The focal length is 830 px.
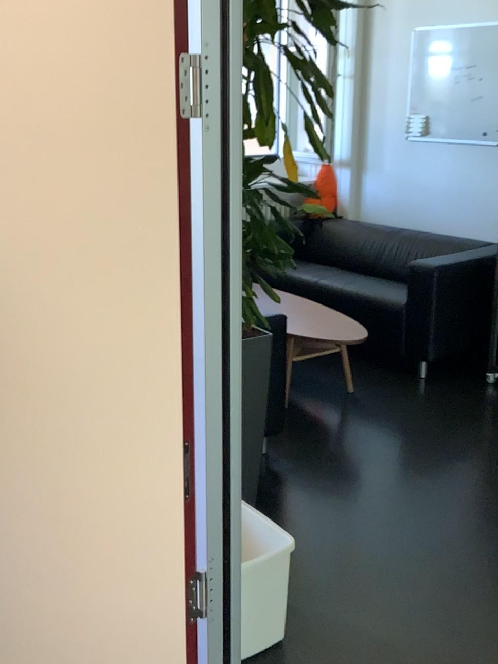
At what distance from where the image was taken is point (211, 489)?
77.8 inches

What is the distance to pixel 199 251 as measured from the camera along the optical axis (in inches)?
68.7

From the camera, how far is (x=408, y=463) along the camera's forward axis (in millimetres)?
3564

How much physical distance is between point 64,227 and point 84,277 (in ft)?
0.39

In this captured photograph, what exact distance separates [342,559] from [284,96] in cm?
155

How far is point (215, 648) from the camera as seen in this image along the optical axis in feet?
6.78

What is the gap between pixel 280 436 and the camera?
3.80 metres

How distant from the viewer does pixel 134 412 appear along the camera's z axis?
1825mm

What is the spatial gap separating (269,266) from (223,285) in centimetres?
101

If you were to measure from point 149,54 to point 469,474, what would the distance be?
2.46 metres

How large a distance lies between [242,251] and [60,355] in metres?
0.96

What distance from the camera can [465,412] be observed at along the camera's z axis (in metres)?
4.11

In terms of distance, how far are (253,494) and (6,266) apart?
141 cm

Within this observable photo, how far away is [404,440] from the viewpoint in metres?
3.80

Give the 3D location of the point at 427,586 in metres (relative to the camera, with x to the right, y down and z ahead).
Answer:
(0.57, 0.81, 2.69)

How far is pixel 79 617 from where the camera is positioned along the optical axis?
208 centimetres

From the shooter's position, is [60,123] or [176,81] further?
[60,123]

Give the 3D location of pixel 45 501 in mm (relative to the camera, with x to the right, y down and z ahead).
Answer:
(-501, 417, 2043)

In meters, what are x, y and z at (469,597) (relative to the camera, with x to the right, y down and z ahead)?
(0.69, 0.83, 2.63)
